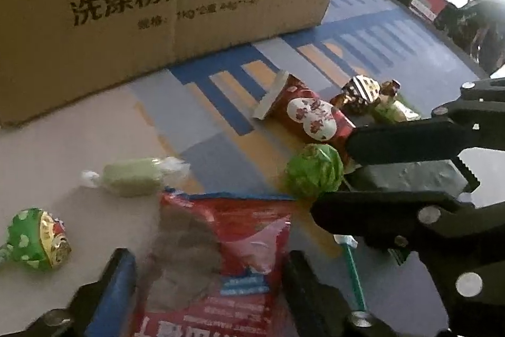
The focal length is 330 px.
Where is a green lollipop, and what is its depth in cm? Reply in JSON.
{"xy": [316, 171], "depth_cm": 12.5}
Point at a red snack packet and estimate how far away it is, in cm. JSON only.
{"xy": [205, 331], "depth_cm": 9.9}
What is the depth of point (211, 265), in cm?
11.4
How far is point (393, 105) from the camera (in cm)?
16.6
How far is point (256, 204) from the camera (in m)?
0.129
